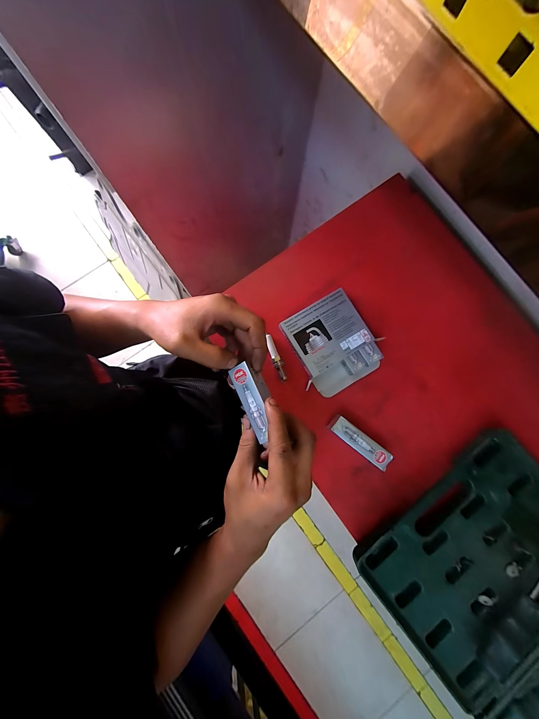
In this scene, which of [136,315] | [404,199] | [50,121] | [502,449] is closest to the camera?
[136,315]

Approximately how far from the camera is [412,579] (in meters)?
0.31

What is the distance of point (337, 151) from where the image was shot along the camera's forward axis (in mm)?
500

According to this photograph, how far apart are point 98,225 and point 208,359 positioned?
6.310 ft

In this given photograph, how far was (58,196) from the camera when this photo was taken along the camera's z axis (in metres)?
1.59

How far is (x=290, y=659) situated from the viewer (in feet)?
4.37

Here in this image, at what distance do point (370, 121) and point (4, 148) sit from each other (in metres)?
2.28

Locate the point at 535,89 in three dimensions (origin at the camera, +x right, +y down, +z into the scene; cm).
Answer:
(11.8, -12.0, 10.9)

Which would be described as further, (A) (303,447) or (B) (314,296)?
(B) (314,296)

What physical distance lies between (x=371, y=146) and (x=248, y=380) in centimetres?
49.3

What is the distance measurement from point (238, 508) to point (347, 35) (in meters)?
0.37

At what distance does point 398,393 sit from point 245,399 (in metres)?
0.24

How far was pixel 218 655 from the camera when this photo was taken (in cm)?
131.1

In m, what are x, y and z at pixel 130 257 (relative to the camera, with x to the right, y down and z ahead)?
(-0.660, -0.484, 1.163)

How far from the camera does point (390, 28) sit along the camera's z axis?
143 millimetres

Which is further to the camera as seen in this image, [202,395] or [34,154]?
[34,154]

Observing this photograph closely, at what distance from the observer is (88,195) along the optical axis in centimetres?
156.5

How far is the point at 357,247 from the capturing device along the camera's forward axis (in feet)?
1.22

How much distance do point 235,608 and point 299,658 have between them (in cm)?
41.4

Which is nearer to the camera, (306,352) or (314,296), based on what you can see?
(306,352)

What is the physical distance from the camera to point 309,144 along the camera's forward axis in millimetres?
531

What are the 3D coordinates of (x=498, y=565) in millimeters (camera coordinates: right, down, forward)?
(290, 261, 311)

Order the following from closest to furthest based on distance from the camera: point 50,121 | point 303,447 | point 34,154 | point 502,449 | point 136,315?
point 303,447
point 136,315
point 502,449
point 50,121
point 34,154
